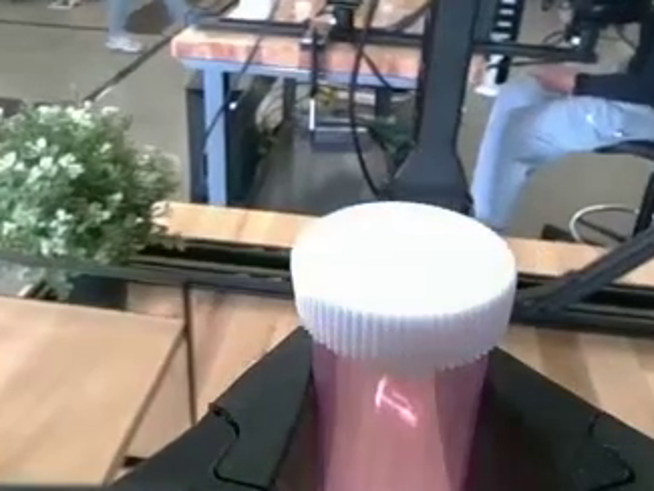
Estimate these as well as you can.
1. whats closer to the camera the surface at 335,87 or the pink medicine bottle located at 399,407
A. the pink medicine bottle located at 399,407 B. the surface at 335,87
A.
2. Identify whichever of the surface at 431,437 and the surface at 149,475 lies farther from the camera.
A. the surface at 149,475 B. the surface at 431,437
B.
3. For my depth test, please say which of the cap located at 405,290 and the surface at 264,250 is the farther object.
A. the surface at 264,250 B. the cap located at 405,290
A.
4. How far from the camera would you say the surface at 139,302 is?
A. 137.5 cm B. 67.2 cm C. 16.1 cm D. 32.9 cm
B.
